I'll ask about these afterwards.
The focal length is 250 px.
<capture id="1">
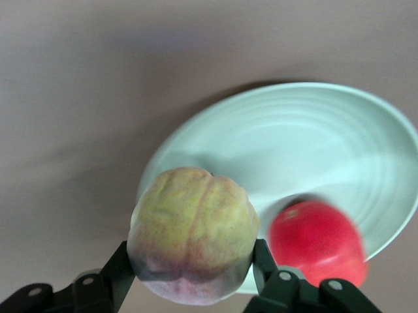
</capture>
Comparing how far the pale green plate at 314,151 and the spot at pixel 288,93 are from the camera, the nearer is the spot at pixel 288,93.
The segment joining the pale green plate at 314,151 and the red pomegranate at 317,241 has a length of 7.1 centimeters.
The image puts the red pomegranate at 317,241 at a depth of 19.4 centimeters.
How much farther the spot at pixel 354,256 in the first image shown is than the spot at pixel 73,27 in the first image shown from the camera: 3.7 centimeters.
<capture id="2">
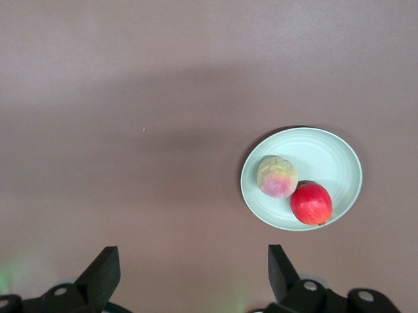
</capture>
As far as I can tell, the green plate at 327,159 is 48.4 centimeters from the camera.
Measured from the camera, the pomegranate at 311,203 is 46.0 centimeters away.
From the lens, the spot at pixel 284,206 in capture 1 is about 23.5 centimeters away.
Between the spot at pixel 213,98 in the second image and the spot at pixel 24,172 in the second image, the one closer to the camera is the spot at pixel 213,98 in the second image.
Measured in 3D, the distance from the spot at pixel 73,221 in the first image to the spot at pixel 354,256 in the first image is 24.9 centimeters.
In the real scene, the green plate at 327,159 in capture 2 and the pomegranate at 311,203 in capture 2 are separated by 9.1 centimeters, point to point.
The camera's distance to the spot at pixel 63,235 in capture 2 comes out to 68.5 centimeters.
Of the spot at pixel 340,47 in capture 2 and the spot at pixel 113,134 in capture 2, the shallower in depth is the spot at pixel 340,47 in capture 2.
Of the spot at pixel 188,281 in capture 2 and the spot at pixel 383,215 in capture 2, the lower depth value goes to the spot at pixel 383,215 in capture 2.
